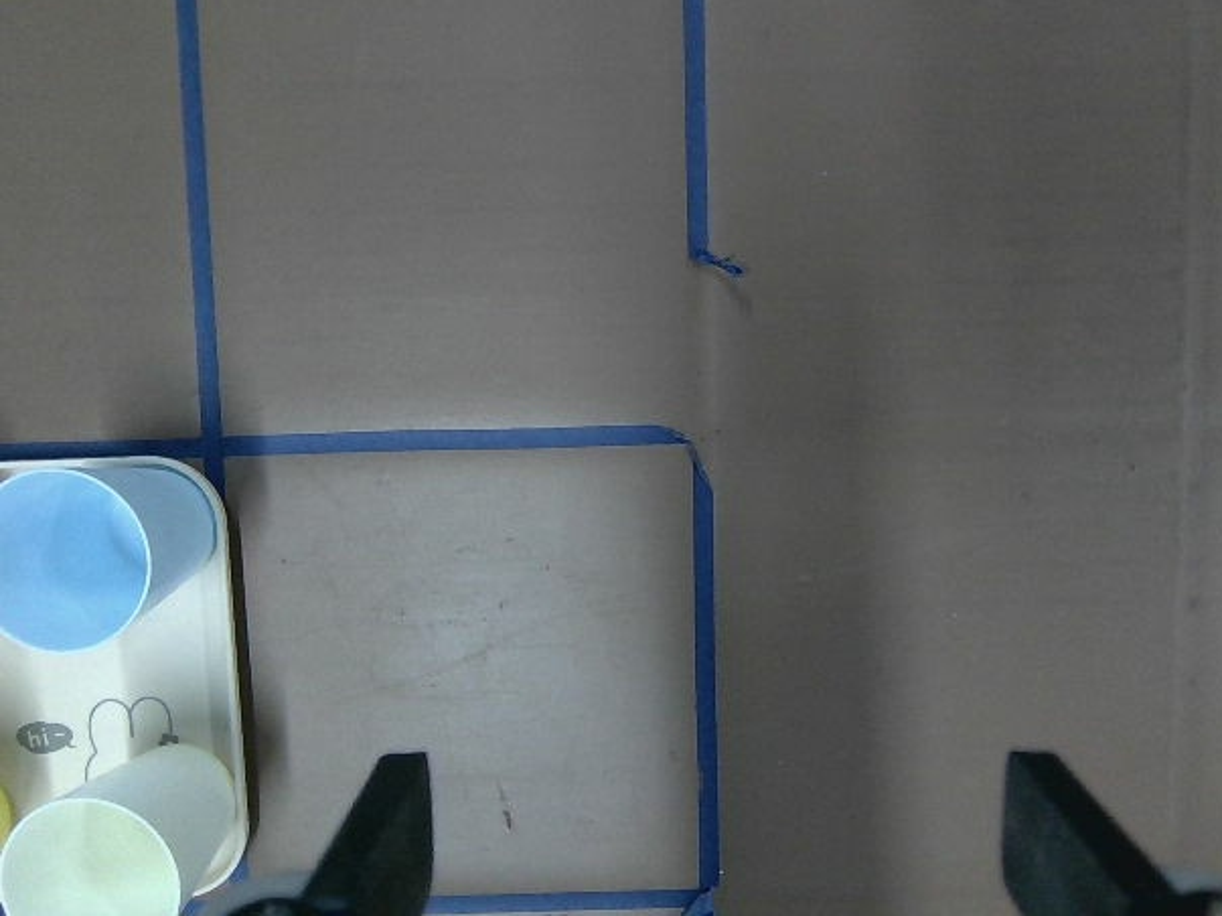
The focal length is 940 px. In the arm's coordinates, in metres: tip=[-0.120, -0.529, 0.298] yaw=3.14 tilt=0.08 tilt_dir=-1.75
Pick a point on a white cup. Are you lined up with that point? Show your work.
White cup: pixel (124, 846)
Spot straight below the gripper: (675, 528)
Gap right in the picture ≈ -0.281 m
Gap up in the picture ≈ -0.155 m
Picture right, in the arm's axes = (cos(yaw), sin(yaw)) = (cos(3.14), sin(3.14)) = (-1.000, 0.002)
Picture up, in the arm's axes = (-sin(yaw), cos(yaw)) = (-0.002, -1.000)
Move = gap right × picture right + gap up × picture up = -0.281 × (-1.000, 0.002) + (-0.155) × (-0.002, -1.000) = (0.281, 0.154) m
New position = tip + move = (-0.120, -0.529) + (0.281, 0.154) = (0.161, -0.375) m
Distance to move = √(0.281² + 0.154²) = 0.320 m
Lined up (within 0.02 m)? 0.320 ≥ 0.02, so no
